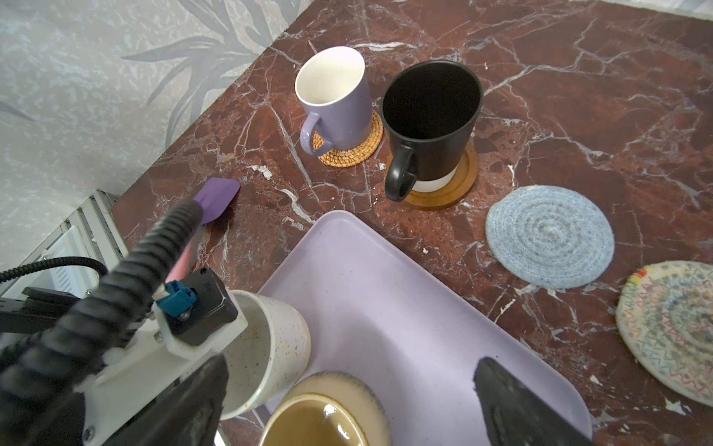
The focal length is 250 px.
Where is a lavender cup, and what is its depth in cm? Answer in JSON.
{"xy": [323, 87], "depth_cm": 34.7}
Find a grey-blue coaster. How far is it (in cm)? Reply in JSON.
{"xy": [548, 231], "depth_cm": 25.8}
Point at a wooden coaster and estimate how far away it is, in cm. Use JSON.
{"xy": [434, 200], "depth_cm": 29.5}
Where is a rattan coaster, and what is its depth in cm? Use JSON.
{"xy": [338, 158], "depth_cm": 36.3}
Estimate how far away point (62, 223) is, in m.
0.484
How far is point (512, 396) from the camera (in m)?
0.073
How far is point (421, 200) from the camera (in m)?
0.300
